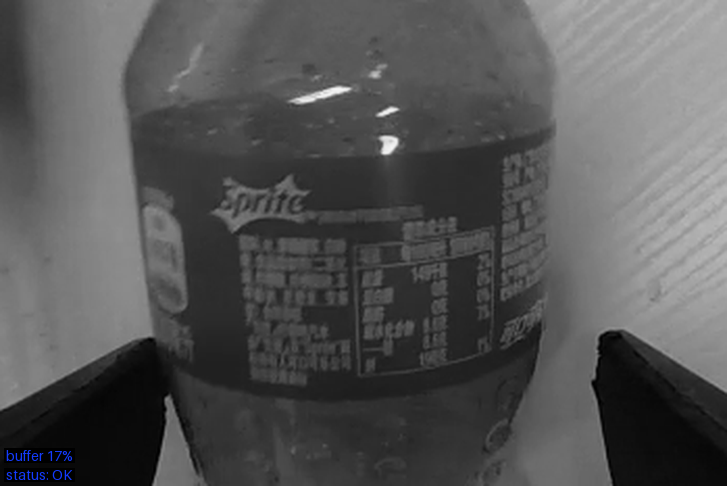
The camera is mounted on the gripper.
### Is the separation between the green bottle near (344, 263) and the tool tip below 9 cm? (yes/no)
Yes

